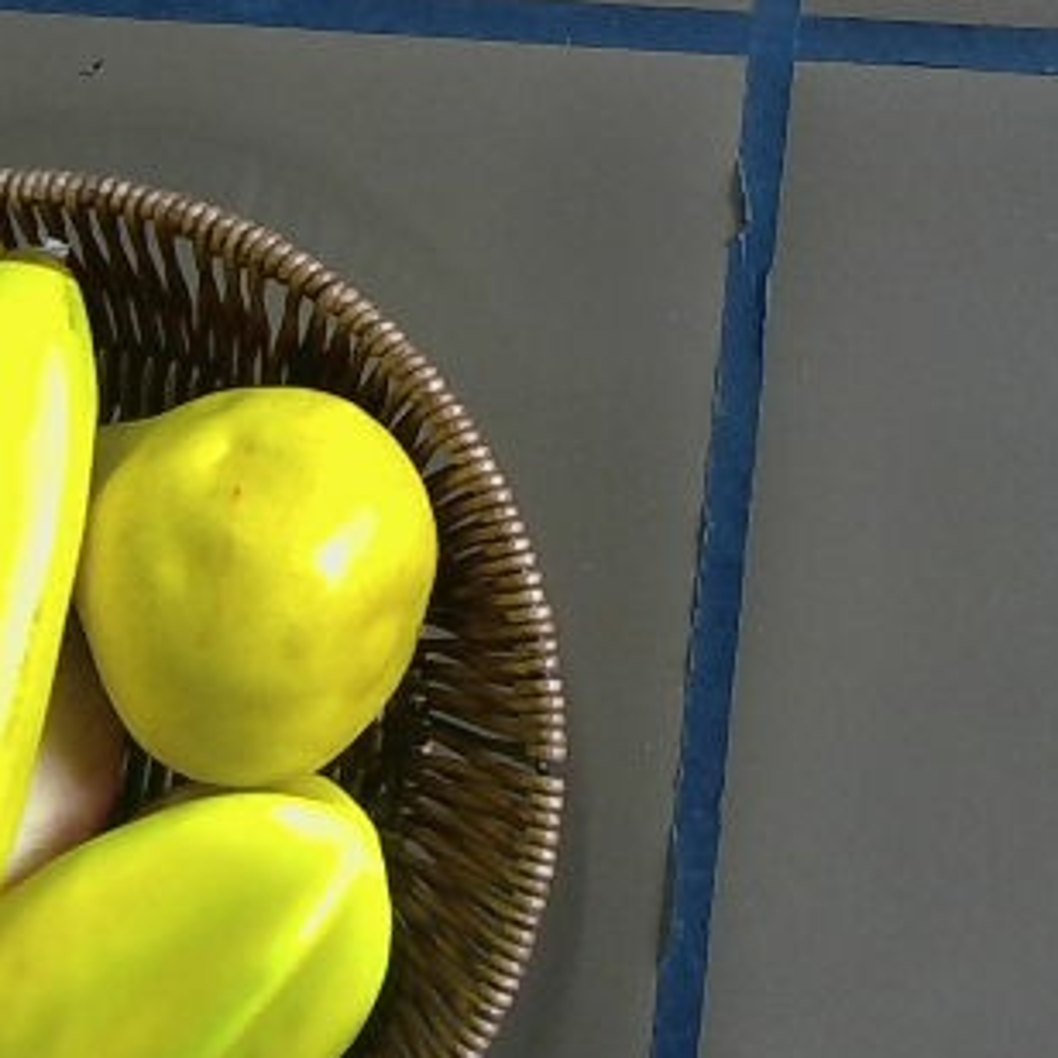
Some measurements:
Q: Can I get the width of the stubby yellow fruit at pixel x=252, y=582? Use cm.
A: 6.3cm.
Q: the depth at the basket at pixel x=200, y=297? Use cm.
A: 34.3cm.
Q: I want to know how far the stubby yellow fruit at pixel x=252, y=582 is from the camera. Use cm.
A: 28.0cm.
